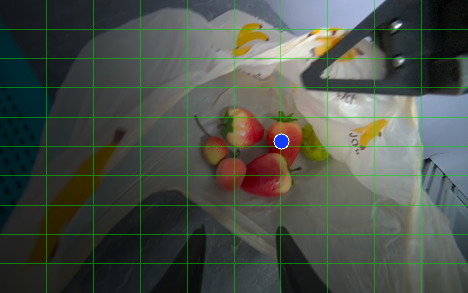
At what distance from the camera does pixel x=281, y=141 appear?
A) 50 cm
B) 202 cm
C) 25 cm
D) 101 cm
C)

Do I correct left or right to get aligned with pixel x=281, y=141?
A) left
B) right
B)

